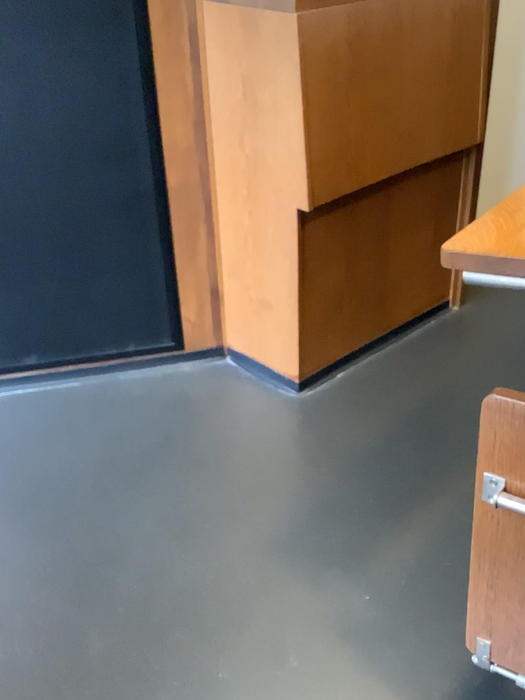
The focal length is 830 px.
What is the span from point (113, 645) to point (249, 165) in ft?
3.45

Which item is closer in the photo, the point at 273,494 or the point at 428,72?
the point at 273,494

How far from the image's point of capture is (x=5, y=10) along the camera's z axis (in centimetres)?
171

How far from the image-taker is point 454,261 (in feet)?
3.00

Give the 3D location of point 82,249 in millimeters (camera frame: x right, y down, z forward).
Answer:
(-423, -235, 1991)

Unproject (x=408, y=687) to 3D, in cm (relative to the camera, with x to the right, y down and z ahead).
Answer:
(23, 53, 128)

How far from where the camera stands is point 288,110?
5.71ft

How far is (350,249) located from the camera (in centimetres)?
202

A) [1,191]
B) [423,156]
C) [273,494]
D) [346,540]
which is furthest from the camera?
[423,156]

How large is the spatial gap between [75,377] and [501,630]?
137cm

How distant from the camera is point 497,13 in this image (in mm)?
2217

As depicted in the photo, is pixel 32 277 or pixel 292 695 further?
pixel 32 277

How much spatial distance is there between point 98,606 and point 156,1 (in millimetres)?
1218

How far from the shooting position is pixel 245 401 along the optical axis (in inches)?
80.1

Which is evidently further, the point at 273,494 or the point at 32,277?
the point at 32,277

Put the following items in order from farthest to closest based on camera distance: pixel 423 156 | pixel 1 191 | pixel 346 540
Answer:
pixel 423 156 → pixel 1 191 → pixel 346 540

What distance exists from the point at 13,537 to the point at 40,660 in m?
0.33

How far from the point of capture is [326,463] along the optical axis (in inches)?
71.1

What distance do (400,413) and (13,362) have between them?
3.16 feet

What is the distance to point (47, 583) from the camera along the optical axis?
1.52 metres

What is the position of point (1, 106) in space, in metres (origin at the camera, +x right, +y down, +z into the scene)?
(-0.55, -0.51, 1.80)

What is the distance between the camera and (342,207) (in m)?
1.95

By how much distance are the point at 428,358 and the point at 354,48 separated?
82cm
